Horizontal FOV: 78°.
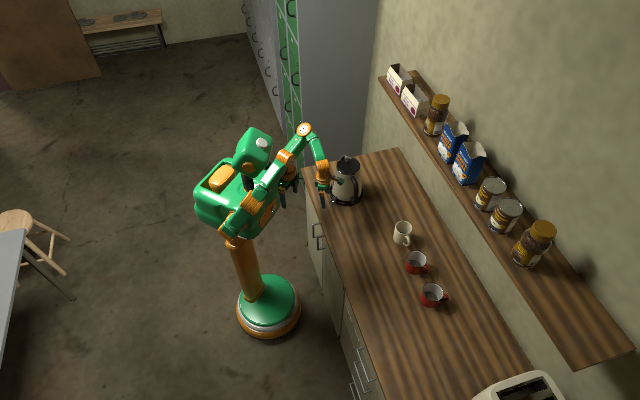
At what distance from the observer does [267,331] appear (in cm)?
244.6

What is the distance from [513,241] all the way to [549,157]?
28.9 cm

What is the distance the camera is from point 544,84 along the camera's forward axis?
1199 mm

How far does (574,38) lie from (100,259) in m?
3.081

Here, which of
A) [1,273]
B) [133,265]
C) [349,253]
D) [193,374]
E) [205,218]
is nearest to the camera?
[205,218]

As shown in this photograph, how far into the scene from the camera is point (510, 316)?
5.408 feet

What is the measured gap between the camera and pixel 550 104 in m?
1.194

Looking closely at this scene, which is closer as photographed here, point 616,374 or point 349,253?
point 616,374

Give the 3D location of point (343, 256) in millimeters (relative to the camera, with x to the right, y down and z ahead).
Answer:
(112, 268, 1893)

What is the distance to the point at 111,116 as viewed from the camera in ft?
12.962

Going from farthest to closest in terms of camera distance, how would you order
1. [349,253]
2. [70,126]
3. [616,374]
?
1. [70,126]
2. [349,253]
3. [616,374]

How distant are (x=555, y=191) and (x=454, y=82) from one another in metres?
0.634

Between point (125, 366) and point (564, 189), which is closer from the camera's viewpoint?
point (564, 189)

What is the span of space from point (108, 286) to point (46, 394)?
2.331ft

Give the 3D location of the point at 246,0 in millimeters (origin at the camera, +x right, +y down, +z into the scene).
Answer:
(-755, -2049, 4097)

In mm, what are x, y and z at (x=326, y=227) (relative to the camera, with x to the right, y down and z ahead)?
(33, 138, 1998)

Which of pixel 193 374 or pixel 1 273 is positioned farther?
pixel 193 374

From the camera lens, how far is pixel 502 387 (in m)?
1.351

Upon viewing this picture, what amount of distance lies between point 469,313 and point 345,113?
1524 mm

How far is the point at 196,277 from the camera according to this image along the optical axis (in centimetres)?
283.7

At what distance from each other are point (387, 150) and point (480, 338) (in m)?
1.139

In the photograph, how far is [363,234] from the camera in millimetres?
1971

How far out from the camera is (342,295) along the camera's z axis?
6.554ft
